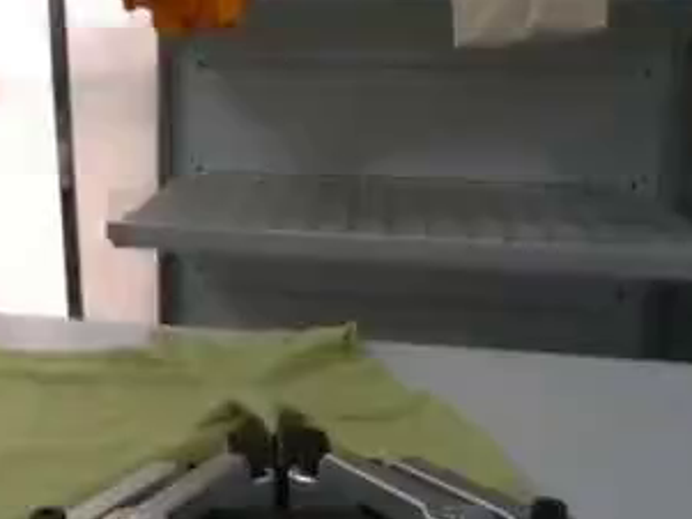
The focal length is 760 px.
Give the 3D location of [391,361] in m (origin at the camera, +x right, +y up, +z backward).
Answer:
(0.030, -0.071, -0.536)

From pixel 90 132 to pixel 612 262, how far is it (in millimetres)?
1161

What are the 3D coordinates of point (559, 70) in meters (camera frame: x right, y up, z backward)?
(0.366, 0.329, -1.385)

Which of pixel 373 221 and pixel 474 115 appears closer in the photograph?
pixel 373 221

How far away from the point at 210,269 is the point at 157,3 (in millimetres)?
599

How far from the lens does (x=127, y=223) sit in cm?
112.6

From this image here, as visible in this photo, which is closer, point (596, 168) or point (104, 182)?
point (596, 168)

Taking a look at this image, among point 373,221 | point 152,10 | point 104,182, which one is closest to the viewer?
point 152,10

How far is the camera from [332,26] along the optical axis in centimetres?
138.8

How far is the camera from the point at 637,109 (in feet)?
4.58

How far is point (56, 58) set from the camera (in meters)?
0.97

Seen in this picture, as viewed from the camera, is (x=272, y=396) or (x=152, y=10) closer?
(x=272, y=396)

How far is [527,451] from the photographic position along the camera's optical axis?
426 mm

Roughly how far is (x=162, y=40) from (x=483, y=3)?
66.5cm

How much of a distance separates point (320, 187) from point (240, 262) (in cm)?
24.7

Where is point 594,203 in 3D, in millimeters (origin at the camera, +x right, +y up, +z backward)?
(411, 93, -1339)

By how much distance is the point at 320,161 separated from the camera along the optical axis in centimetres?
145.7

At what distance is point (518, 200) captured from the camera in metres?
1.32

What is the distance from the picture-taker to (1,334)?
54.6cm

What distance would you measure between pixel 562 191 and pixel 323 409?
104.3 centimetres

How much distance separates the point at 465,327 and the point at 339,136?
1.421ft

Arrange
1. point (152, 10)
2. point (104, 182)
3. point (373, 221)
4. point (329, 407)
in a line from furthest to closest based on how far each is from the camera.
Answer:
point (104, 182) > point (373, 221) > point (152, 10) > point (329, 407)

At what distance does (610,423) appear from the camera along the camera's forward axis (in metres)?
0.46
